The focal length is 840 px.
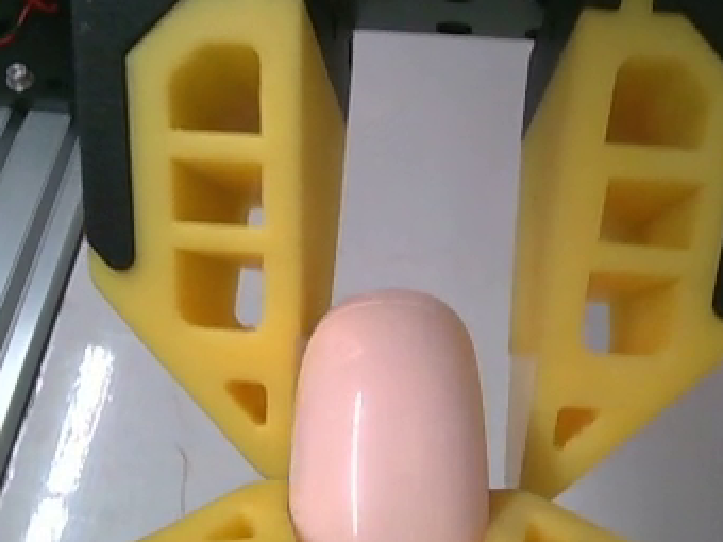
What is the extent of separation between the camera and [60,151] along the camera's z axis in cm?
40.3

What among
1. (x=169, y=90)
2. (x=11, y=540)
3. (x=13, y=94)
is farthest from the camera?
(x=13, y=94)

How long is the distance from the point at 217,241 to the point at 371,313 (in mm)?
24

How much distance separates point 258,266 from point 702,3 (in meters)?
0.059

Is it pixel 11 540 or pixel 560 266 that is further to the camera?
pixel 11 540

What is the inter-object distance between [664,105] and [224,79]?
0.052m

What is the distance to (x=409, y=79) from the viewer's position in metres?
0.433

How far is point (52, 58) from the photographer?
1.374ft

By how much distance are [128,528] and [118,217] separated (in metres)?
0.242

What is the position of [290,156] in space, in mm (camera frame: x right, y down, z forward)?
(-8, -13, 95)

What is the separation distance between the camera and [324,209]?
10.9 centimetres

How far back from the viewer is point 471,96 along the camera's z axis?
428mm

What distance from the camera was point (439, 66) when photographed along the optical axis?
0.438 meters

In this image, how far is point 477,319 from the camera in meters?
0.360

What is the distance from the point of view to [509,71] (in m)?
0.438

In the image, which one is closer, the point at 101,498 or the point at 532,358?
the point at 532,358

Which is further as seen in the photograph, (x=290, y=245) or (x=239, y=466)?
(x=239, y=466)

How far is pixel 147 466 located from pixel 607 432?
256 mm

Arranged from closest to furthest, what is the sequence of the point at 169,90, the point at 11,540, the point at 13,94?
the point at 169,90, the point at 11,540, the point at 13,94

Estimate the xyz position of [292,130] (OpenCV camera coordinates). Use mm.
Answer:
(-8, -16, 95)

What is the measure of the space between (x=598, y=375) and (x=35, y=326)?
11.96 inches

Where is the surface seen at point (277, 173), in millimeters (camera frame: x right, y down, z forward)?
(-10, -11, 96)

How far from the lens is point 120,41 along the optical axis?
0.093 meters
